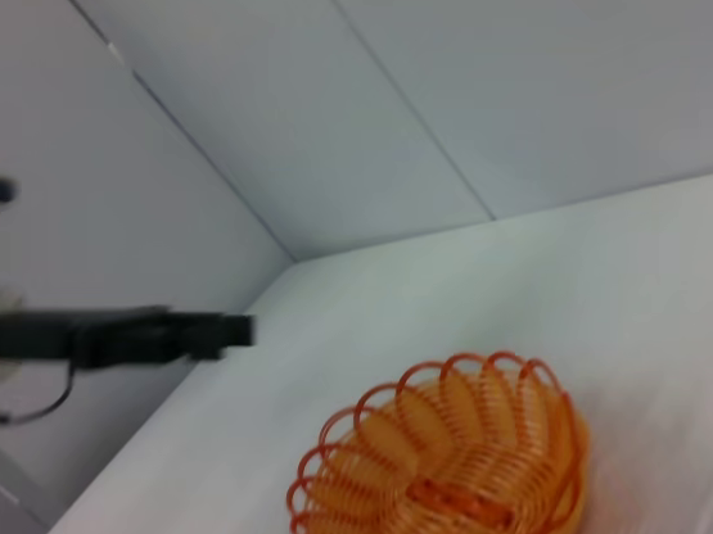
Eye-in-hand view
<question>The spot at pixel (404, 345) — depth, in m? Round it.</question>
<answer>0.59</answer>
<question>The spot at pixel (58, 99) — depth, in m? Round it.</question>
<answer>0.89</answer>
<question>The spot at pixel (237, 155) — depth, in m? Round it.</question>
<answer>0.87</answer>
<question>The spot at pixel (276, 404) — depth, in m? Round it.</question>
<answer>0.67</answer>
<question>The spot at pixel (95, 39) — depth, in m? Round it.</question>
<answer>0.91</answer>
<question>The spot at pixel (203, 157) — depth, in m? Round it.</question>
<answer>0.96</answer>
